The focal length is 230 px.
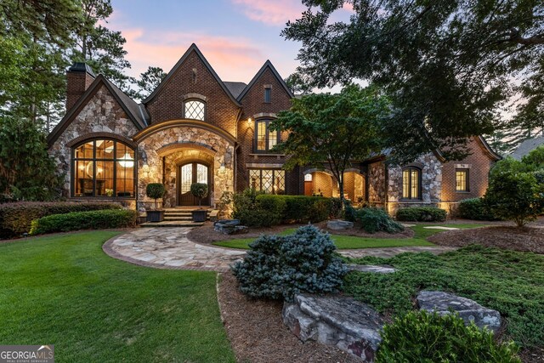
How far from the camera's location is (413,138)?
5734 mm

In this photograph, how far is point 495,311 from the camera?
2.22 m

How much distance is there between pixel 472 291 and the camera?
8.70 ft

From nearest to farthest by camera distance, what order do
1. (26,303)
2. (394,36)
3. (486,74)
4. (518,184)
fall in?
(26,303) < (394,36) < (486,74) < (518,184)

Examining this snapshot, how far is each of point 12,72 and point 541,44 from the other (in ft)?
61.1

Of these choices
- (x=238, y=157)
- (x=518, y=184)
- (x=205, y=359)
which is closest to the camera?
(x=205, y=359)

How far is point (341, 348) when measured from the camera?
2.16 m

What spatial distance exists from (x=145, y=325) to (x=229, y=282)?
1.28 m

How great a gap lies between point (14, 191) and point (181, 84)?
28.6 ft

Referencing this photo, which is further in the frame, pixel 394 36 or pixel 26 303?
pixel 394 36

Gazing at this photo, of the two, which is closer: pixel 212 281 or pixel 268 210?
pixel 212 281

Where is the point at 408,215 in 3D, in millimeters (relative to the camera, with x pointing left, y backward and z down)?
(-7130, -12164, 1777)

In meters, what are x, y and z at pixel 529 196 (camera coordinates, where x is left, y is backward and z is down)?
(-7.30, -6.61, 0.43)

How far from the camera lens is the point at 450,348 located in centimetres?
144

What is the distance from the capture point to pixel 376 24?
13.5 feet

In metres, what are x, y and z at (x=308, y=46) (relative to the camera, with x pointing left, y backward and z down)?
(-0.67, -4.29, -2.49)

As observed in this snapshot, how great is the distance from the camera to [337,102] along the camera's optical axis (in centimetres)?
877

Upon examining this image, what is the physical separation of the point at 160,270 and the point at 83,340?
185 centimetres

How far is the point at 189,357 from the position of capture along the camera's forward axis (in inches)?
89.7

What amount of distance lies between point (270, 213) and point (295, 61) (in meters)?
5.77

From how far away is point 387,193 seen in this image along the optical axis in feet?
42.2

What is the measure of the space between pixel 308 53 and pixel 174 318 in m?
4.74

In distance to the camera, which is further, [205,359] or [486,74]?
[486,74]
